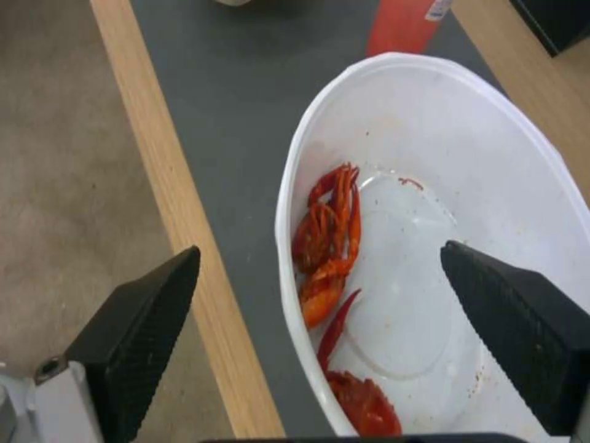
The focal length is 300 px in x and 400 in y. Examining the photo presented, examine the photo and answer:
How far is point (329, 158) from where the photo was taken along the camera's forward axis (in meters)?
0.250

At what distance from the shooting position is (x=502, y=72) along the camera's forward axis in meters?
0.407

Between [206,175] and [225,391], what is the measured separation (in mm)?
135

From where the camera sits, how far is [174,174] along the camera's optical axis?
0.258m

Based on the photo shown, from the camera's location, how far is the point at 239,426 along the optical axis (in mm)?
214

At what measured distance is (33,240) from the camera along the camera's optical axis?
2.986ft

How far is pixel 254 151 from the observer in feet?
0.921

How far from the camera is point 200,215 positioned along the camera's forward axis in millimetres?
253

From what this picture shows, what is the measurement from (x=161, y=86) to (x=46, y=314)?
89.6 centimetres

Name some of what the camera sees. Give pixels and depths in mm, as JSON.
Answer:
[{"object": "wide white plastic bowl", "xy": [468, 153], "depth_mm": 268}]

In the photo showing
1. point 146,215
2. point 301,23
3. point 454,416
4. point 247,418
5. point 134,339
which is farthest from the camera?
point 146,215

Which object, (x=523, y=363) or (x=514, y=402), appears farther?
(x=514, y=402)

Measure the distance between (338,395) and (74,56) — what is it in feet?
4.460

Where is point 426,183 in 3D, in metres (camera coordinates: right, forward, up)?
(0.133, 0.305, 0.031)

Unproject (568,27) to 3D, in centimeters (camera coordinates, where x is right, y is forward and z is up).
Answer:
(38.8, 42.3, 21.1)

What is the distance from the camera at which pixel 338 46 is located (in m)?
0.347

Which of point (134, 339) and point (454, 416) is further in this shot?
point (454, 416)

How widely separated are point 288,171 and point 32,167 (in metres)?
1.177
